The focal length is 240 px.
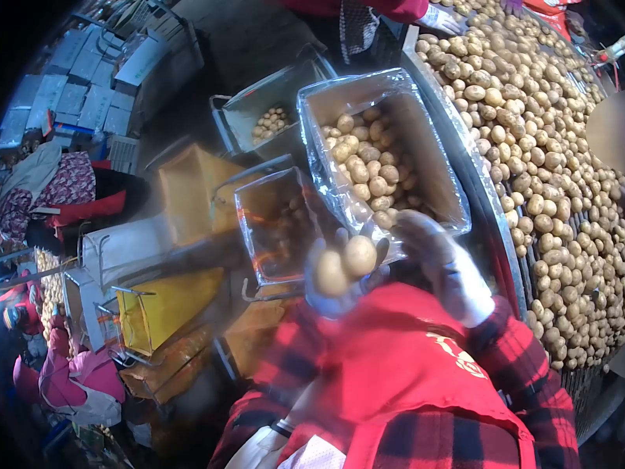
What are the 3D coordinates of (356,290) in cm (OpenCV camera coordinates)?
(6.9, 8.8, 36.9)

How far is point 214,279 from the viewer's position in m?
1.345

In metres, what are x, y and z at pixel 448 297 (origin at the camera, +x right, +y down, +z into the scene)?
(0.172, 0.078, 0.261)

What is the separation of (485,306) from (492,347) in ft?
0.195

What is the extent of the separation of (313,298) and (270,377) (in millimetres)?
155

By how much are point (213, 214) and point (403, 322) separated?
55.0 centimetres

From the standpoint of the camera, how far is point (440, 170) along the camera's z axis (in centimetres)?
47.4

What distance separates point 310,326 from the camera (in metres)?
0.362

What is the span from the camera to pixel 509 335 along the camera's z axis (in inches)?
8.13

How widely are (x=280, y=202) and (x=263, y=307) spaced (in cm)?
55.9

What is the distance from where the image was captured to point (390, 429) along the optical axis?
134mm

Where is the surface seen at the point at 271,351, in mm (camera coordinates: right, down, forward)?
(-73, 191, 363)

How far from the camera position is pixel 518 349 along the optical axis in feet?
0.636

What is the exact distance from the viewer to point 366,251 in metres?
0.337

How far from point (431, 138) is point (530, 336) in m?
0.436

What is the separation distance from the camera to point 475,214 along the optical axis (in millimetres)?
501

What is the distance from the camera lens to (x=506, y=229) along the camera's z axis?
1.254ft
